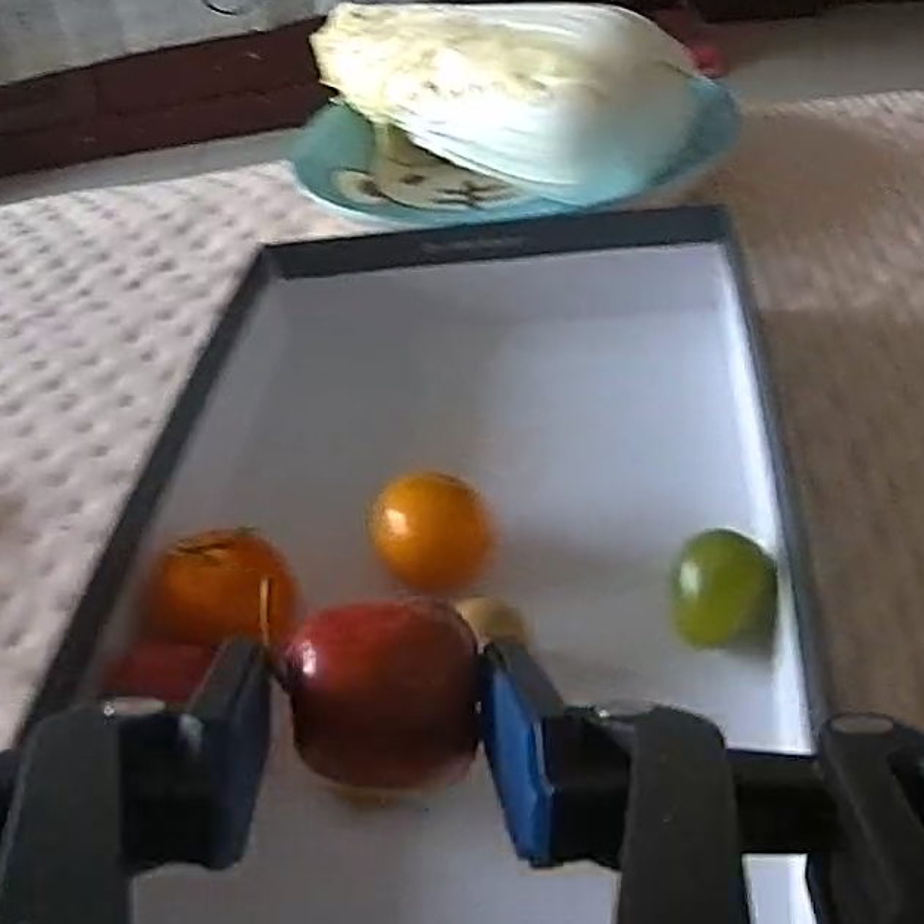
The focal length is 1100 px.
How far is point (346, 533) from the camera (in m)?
0.324
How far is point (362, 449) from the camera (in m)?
0.355
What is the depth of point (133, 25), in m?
1.789
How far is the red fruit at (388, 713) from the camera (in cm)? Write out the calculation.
Actual size: about 2.4 cm
Edge pixels: (375, 599), (398, 794)
Size in pixels = sqrt((398 - 375)^2 + (794 - 599)^2) = 196 px
Depth = focal length * actual size / size in pixels = 1100 * 2.4 / 196 = 13.5 cm
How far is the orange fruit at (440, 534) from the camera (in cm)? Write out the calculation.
Actual size: about 3.4 cm
Edge pixels: (370, 534), (496, 534)
Size in pixels = 496 - 370 = 126 px
Depth = focal length * actual size / size in pixels = 1100 * 3.4 / 126 = 29.7 cm
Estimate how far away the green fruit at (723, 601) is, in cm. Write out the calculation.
Actual size: about 2.9 cm
Edge pixels: (723, 528), (723, 648)
Size in pixels = 648 - 528 = 120 px
Depth = focal length * actual size / size in pixels = 1100 * 2.9 / 120 = 26.6 cm
